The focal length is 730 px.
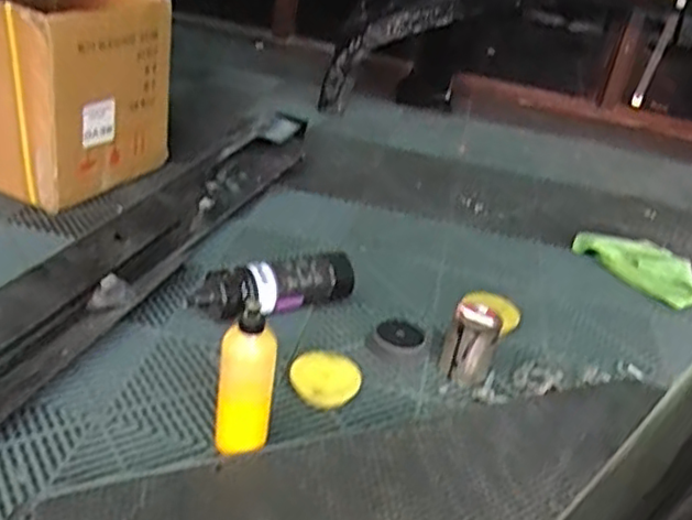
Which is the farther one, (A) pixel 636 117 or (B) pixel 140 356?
(A) pixel 636 117

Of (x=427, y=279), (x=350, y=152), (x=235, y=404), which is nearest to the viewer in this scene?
(x=235, y=404)

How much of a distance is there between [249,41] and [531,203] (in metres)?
1.28

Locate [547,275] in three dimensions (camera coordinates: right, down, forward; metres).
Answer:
(0.384, 0.030, 1.392)

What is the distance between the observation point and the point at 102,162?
1.48 m

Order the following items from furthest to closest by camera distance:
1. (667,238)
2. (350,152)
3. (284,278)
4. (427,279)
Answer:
(350,152)
(667,238)
(427,279)
(284,278)

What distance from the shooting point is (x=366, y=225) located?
1537 mm

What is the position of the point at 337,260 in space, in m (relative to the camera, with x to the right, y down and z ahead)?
(-0.014, 0.001, 1.196)

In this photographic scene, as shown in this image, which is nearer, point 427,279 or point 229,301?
point 229,301

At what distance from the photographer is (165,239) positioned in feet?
4.20

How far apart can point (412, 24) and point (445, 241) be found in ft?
2.16

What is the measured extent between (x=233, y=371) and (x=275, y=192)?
78.3 cm

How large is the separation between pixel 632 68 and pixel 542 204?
3.213ft

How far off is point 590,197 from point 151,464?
1.21 meters

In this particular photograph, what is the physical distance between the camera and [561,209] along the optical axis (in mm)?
1640

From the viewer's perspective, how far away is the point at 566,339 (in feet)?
3.95

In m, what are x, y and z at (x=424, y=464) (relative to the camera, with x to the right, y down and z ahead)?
(0.098, 0.257, 0.920)

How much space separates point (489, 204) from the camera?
1.67m

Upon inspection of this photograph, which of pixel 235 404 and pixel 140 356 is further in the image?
pixel 140 356

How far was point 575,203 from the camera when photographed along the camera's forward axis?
1.67 metres

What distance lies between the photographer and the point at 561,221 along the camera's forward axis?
1.60 meters

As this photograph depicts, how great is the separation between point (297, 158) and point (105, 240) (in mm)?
549

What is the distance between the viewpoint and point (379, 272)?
134.4cm
